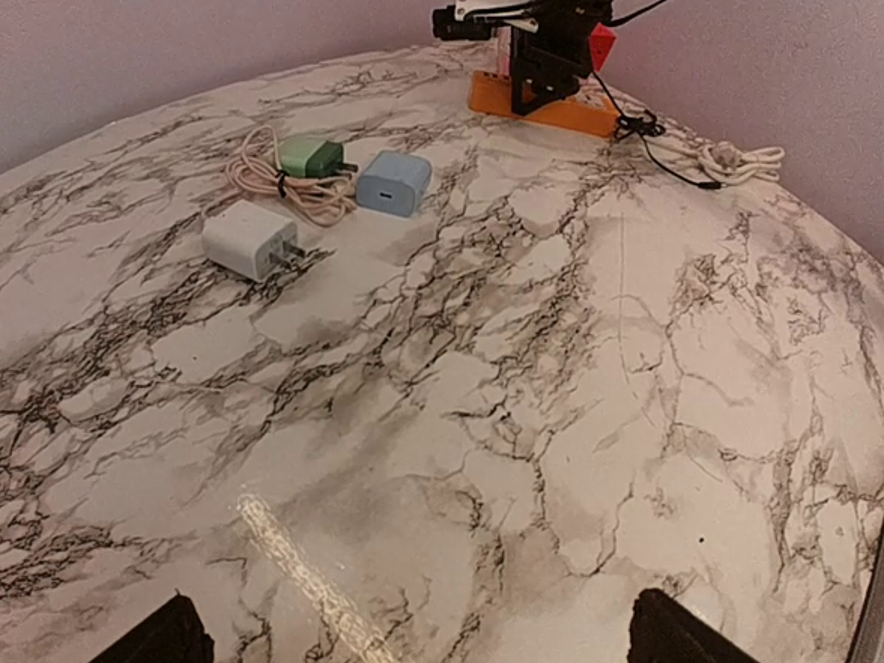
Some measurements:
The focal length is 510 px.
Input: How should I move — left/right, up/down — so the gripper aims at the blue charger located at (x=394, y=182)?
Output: Shift it 1.3 cm left and 6.3 cm up.
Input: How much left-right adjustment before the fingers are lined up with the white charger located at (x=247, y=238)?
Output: That's 9.4 cm left.
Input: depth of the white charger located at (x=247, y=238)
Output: Somewhere near 26.9 cm.
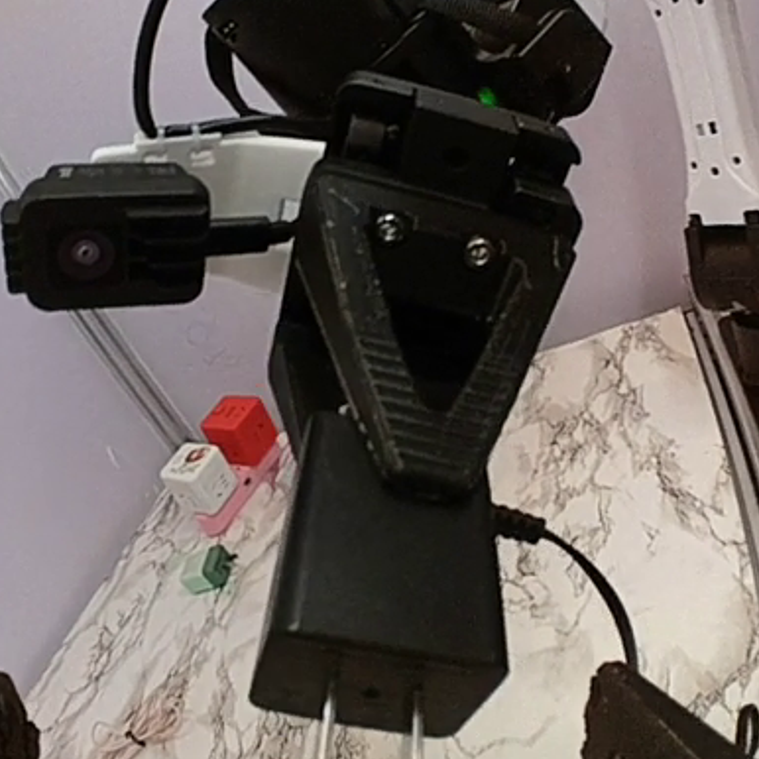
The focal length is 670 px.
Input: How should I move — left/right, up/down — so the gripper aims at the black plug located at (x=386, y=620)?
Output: Shift it 1.1 cm right and 1.8 cm up.
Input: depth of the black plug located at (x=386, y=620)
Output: Somewhere near 8.9 cm.
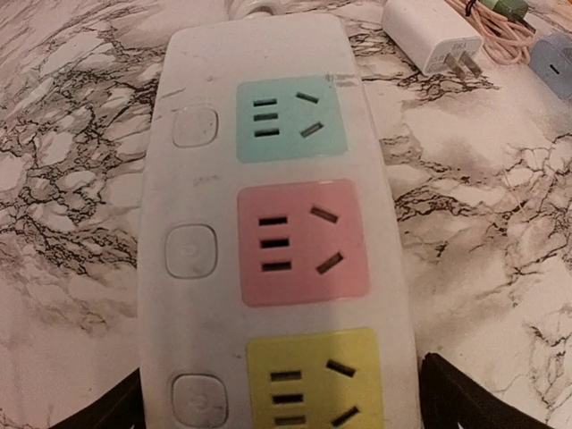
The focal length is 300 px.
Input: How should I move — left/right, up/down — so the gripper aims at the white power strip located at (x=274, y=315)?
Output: Shift it 0.5 cm left and 3.4 cm up.
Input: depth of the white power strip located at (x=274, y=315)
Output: Somewhere near 7.5 cm.
